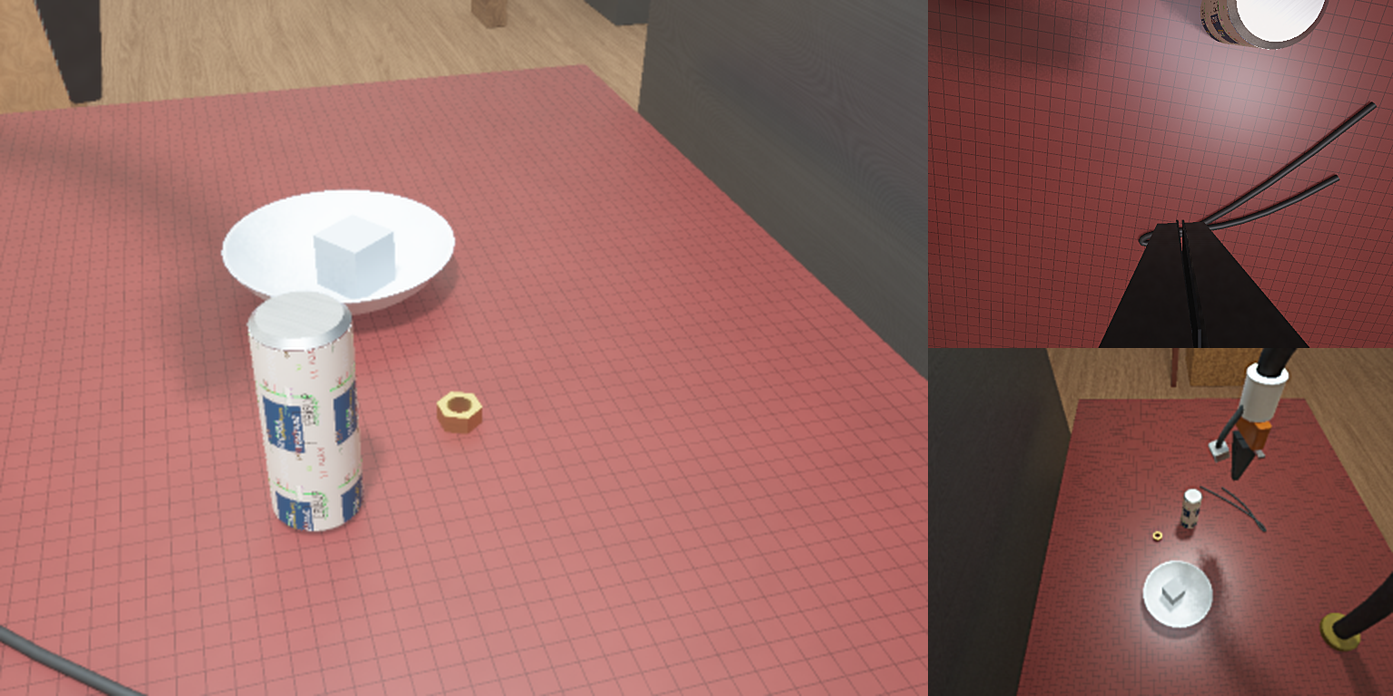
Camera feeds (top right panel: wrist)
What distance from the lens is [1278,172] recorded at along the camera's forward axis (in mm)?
354

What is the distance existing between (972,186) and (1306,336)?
42.4 centimetres

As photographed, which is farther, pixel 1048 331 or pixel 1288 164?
pixel 1048 331

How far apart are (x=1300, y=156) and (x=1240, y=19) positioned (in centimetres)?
20.2

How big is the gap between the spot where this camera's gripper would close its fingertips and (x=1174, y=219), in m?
0.272

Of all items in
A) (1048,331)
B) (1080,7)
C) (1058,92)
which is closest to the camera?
(1080,7)

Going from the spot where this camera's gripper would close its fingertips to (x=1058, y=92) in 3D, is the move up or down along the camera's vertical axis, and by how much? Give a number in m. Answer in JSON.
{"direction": "up", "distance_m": 0.096}

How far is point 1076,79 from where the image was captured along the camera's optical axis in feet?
1.059

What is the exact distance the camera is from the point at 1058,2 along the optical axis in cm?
29.9

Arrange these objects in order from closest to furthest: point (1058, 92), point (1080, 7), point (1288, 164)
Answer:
point (1080, 7) < point (1058, 92) < point (1288, 164)

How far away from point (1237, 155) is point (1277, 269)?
5.80 inches

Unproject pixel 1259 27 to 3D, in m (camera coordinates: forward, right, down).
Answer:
(0.183, 0.051, -0.076)

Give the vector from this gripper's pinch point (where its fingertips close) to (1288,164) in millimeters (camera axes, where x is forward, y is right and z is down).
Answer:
(248, 122, -29)

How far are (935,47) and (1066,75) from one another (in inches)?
4.54

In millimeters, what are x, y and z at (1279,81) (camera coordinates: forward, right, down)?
(324, 109, -84)

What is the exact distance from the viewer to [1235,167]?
0.355 m

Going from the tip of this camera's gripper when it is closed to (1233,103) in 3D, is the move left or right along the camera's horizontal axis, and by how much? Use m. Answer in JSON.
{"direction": "right", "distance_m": 0.062}

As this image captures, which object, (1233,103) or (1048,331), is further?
(1048,331)

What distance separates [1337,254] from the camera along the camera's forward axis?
39.3cm

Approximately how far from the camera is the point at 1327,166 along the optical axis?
355mm

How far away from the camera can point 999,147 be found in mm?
346

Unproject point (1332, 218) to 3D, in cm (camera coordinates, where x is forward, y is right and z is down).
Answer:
(37.6, 18.3, 4.7)

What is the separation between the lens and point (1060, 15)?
0.993 ft

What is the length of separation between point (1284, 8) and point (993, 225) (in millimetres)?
342

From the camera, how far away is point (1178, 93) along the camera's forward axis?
32.7 centimetres

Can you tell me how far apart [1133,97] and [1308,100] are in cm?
16.4
